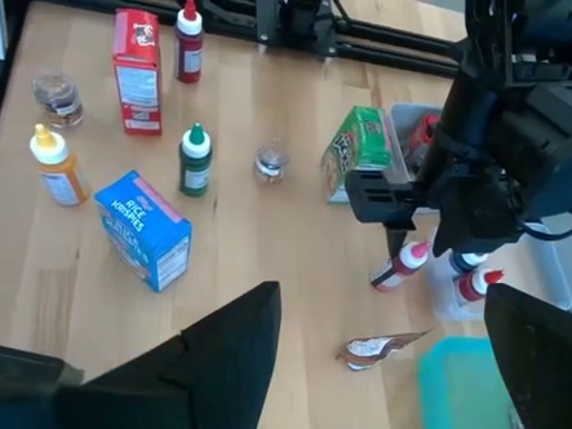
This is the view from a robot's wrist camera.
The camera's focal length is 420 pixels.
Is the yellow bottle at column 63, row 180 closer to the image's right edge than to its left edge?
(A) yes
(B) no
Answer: B
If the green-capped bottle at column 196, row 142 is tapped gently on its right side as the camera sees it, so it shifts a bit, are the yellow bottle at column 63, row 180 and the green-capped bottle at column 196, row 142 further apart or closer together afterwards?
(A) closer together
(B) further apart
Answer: A
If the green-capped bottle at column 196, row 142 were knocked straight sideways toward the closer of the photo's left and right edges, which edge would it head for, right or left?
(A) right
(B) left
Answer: B
